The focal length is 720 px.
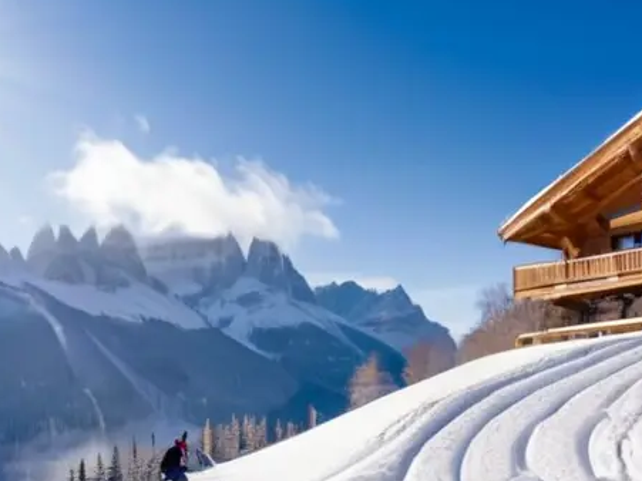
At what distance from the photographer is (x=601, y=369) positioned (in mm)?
17915

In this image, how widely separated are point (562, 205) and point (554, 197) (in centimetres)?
65

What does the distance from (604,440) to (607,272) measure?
17.1m

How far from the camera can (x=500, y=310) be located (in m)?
75.5

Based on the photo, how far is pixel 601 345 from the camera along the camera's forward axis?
69.7ft

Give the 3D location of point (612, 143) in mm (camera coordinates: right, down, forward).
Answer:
(11267, -3748, 28434)

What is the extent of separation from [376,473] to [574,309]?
2130 cm

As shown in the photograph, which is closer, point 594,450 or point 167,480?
point 594,450

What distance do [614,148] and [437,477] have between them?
2062 cm

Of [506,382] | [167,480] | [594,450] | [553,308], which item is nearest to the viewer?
[594,450]

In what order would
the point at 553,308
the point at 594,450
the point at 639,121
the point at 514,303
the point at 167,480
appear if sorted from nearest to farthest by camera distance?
the point at 594,450
the point at 167,480
the point at 639,121
the point at 553,308
the point at 514,303

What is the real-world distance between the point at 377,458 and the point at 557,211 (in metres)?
20.4

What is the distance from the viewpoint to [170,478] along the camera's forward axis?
1368cm

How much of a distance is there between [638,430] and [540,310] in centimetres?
4754

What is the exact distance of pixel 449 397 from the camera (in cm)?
1705

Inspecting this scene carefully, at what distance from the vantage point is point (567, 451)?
39.9 feet

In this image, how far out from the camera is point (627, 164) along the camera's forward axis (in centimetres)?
2897

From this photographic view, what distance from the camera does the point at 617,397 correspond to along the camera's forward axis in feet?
49.5

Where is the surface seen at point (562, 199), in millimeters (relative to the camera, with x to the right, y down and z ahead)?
(9975, -1652, 30163)

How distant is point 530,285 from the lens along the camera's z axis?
31.0 m

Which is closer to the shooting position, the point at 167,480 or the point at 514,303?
the point at 167,480

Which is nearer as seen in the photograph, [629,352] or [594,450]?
[594,450]

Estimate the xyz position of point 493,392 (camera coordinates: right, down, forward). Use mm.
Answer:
(4141, 3662, 17310)
